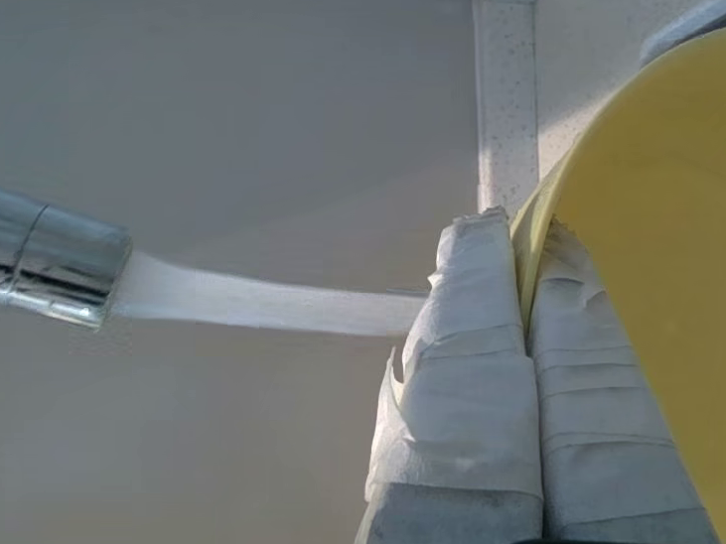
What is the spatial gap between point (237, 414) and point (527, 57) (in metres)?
0.361

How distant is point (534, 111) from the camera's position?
49.5 centimetres

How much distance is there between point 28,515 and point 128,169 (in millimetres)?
266

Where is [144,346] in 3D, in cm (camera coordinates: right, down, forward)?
(-16.0, 5.6, 50.5)

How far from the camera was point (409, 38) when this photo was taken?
0.512 metres

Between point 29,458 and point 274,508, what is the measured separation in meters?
0.181

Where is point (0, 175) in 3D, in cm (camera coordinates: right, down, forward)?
(-25.9, -7.0, 50.1)

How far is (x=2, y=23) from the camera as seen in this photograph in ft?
1.642

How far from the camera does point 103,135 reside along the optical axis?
503 mm

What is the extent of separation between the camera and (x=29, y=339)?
500 mm

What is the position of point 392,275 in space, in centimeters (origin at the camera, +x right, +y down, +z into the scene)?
(2.5, 0.3, 50.9)

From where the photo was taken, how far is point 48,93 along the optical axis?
19.71 inches

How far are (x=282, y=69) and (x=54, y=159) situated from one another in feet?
0.587

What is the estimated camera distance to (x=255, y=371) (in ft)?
1.666

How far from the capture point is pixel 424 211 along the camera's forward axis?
511 mm

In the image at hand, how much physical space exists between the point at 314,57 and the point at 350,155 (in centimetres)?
8.1

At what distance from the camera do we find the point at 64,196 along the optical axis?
0.503 metres

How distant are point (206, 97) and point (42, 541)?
352 mm
